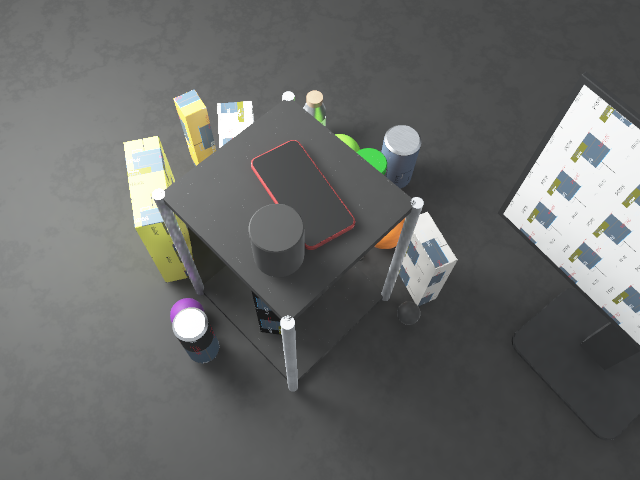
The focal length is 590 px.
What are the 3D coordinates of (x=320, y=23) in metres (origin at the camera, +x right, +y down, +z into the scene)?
(0.001, -0.485, 1.329)

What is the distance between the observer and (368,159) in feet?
3.340

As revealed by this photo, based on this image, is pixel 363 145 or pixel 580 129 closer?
pixel 580 129

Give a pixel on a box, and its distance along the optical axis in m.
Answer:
(195, 126), 1.000 m

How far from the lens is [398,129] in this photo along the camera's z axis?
1.055m

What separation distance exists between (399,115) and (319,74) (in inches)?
7.70

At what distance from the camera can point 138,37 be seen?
1.299 meters

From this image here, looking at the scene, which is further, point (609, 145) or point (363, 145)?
point (363, 145)

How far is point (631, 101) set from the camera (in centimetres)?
125.0

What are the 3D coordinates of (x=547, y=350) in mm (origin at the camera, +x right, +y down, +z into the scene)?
(383, 186, 999)

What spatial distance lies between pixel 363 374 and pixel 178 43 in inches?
32.10

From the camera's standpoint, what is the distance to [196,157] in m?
1.076

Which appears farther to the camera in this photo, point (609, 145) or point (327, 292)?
point (327, 292)

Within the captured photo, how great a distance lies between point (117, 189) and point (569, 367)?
869 millimetres

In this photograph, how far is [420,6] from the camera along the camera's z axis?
4.457 ft

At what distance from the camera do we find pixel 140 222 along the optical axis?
86.1 centimetres

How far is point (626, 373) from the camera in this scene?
984 millimetres

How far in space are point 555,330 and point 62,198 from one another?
923 mm
